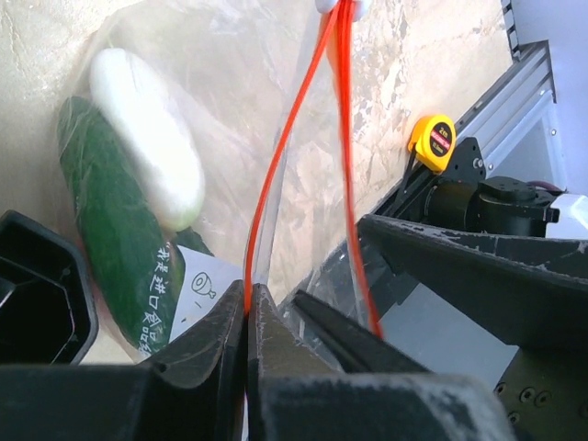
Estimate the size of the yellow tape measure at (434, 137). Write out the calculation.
True span ≈ 6.0 cm
Edges: (424, 163), (443, 115)
Span in the image = √((443 - 424)² + (163 - 115)²) = 52 px
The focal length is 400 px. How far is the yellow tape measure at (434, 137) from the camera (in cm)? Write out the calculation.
Distance = focal length × true span / span in the image = 400 × 6.0 / 52 = 46.2 cm
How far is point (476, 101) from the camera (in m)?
0.513
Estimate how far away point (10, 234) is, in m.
0.185
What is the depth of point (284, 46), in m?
0.353
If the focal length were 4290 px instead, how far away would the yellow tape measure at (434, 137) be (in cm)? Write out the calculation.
Distance = focal length × true span / span in the image = 4290 × 6.0 / 52 = 495.0 cm
